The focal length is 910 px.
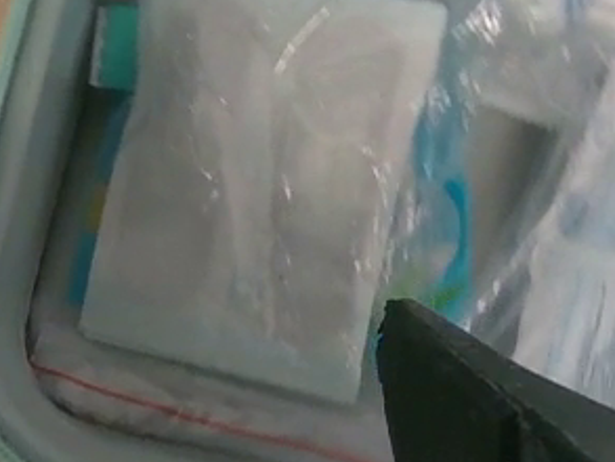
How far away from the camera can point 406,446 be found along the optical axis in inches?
5.44

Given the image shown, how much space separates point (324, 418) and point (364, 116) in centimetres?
6.5

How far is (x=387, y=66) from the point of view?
0.203 m

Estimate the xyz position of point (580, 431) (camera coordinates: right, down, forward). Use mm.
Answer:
(26, 20, 94)

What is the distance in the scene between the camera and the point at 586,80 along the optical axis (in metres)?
0.237

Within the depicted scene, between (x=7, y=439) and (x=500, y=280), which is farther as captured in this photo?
(x=500, y=280)

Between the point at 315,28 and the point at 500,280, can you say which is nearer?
the point at 315,28

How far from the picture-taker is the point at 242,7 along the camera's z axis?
0.658 feet

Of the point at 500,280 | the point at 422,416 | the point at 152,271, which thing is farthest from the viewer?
the point at 500,280

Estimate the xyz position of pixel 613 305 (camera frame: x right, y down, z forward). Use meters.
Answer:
(0.070, 0.017, 0.225)

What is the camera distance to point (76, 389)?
0.634 ft

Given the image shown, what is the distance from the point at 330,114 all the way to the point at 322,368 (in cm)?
5.5

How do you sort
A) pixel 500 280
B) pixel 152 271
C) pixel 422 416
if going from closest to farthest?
pixel 422 416 → pixel 152 271 → pixel 500 280

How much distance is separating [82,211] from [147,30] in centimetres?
4.4

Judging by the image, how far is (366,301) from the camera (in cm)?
19.8

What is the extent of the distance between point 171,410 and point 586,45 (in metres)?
0.135

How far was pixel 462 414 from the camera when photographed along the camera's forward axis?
11.2 centimetres

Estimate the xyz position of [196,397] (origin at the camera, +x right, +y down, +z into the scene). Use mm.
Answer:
(-24, 36, 194)

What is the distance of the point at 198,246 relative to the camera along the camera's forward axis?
0.649 feet

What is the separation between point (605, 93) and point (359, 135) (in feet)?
0.234

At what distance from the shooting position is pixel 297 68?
201 millimetres

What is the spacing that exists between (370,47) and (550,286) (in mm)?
72

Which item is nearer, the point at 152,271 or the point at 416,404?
the point at 416,404
